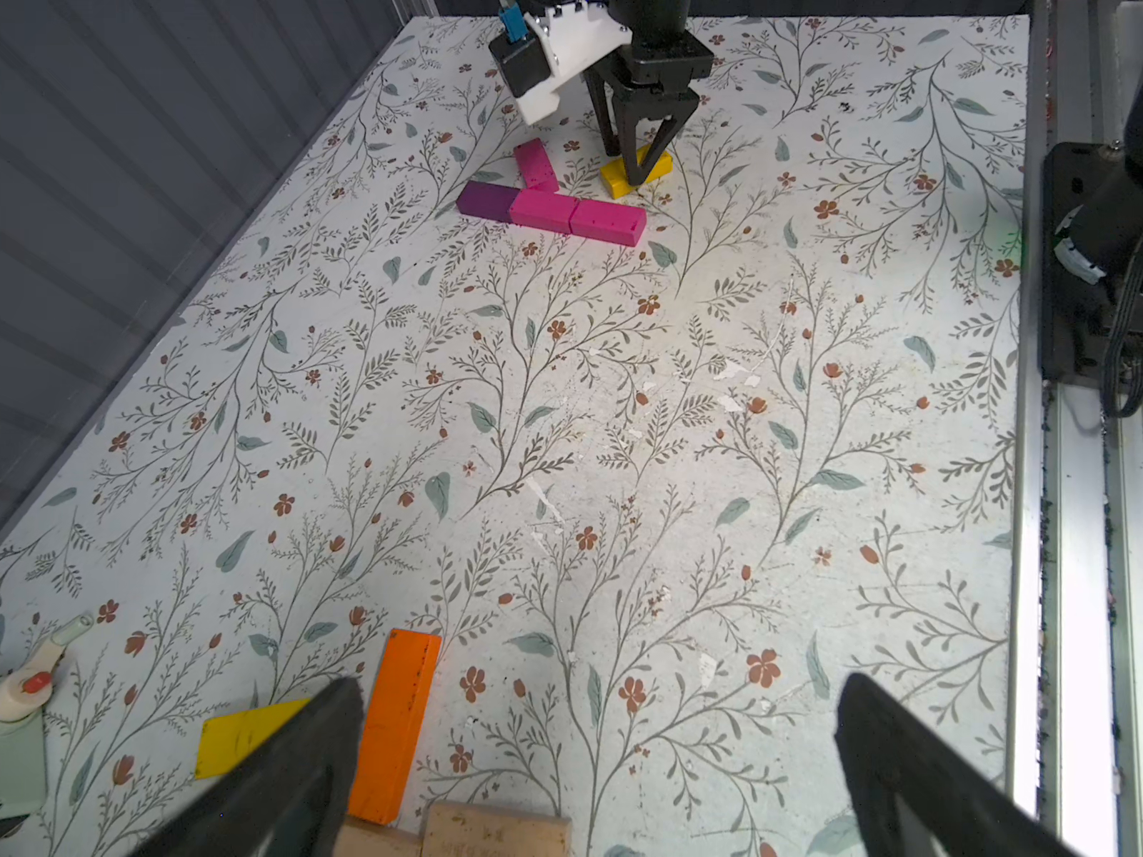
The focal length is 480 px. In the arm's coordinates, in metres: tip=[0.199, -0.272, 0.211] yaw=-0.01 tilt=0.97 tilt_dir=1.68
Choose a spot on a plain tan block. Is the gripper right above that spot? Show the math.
Plain tan block: pixel (488, 825)
Going straight down, the gripper lands at: (662, 700)
Gap right in the picture ≈ -0.090 m
Gap up in the picture ≈ -0.052 m
Picture right, in the arm's axes = (cos(yaw), sin(yaw)) = (cos(-0.01), sin(-0.01)) = (1.000, -0.010)
Picture up, in the arm's axes = (-sin(yaw), cos(yaw)) = (0.010, 1.000)
Move = gap right * picture right + gap up * picture up = -0.090 * (1.000, -0.010) + (-0.052) * (0.010, 1.000) = (-0.091, -0.051) m
New position = tip + move = (0.199, -0.272) + (-0.091, -0.051) = (0.108, -0.323) m
Distance to move = sqrt((-0.091)^2 + (-0.051)^2) = 0.104 m
Lined up (within 0.02 m)? 0.104 >= 0.02, so no
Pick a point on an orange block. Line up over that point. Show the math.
Orange block: pixel (398, 703)
Going straight down, the gripper lands at: (662, 700)
Gap right in the picture ≈ -0.150 m
Gap up in the picture ≈ -0.001 m
Picture right, in the arm's axes = (cos(yaw), sin(yaw)) = (cos(-0.01), sin(-0.01)) = (1.000, -0.010)
Picture up, in the arm's axes = (-sin(yaw), cos(yaw)) = (0.010, 1.000)
Move = gap right * picture right + gap up * picture up = -0.150 * (1.000, -0.010) + (-0.001) * (0.010, 1.000) = (-0.150, 0.001) m
New position = tip + move = (0.199, -0.272) + (-0.150, 0.001) = (0.049, -0.271) m
Distance to move = sqrt((-0.150)^2 + 0.001^2) = 0.150 m
Lined up already (within 0.02 m)? 0.150 >= 0.02, so no
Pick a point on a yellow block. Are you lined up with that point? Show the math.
Yellow block: pixel (231, 736)
Going straight down, the gripper lands at: (662, 700)
Gap right in the picture ≈ -0.253 m
Gap up in the picture ≈ -0.017 m
Picture right, in the arm's axes = (cos(yaw), sin(yaw)) = (cos(-0.01), sin(-0.01)) = (1.000, -0.010)
Picture up, in the arm's axes = (-sin(yaw), cos(yaw)) = (0.010, 1.000)
Move = gap right * picture right + gap up * picture up = -0.253 * (1.000, -0.010) + (-0.017) * (0.010, 1.000) = (-0.253, -0.014) m
New position = tip + move = (0.199, -0.272) + (-0.253, -0.014) = (-0.054, -0.286) m
Distance to move = sqrt((-0.253)^2 + (-0.014)^2) = 0.253 m
Lined up (within 0.02 m)? 0.253 >= 0.02, so no
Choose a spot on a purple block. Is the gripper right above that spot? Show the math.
Purple block: pixel (483, 201)
Going straight down, the gripper lands at: (662, 700)
Gap right in the picture ≈ -0.134 m
Gap up in the picture ≈ 0.381 m
Picture right, in the arm's axes = (cos(yaw), sin(yaw)) = (cos(-0.01), sin(-0.01)) = (1.000, -0.010)
Picture up, in the arm's axes = (-sin(yaw), cos(yaw)) = (0.010, 1.000)
Move = gap right * picture right + gap up * picture up = -0.134 * (1.000, -0.010) + 0.381 * (0.010, 1.000) = (-0.130, 0.382) m
New position = tip + move = (0.199, -0.272) + (-0.130, 0.382) = (0.069, 0.110) m
Distance to move = sqrt((-0.130)^2 + 0.382^2) = 0.404 m
Lined up (within 0.02 m)? 0.404 >= 0.02, so no
